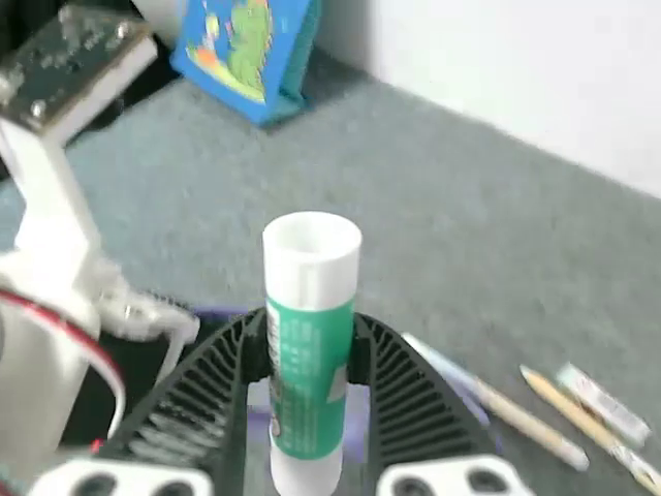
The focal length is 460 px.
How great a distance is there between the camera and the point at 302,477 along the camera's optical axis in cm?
13.6

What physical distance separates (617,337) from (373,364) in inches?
13.20

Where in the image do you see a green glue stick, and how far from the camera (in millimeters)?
(307, 393), 120 millimeters

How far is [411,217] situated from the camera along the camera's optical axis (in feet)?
1.551

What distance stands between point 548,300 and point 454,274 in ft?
0.262

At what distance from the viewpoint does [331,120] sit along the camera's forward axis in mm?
599

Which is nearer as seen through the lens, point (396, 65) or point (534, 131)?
point (534, 131)

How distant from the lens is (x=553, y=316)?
38.3cm

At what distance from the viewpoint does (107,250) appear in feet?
1.602

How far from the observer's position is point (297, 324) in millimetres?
110

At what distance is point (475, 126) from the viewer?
558mm

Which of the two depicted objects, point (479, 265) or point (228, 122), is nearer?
point (479, 265)

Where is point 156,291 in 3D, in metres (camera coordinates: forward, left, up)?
(0.444, 0.175, -0.041)

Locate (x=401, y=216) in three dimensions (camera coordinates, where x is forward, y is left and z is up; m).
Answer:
(0.475, -0.062, 0.033)

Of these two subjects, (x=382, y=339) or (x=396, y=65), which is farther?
(x=396, y=65)

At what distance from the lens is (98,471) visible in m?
0.071

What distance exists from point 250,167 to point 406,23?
0.238 metres

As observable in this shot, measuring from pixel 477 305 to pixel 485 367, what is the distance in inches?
2.25
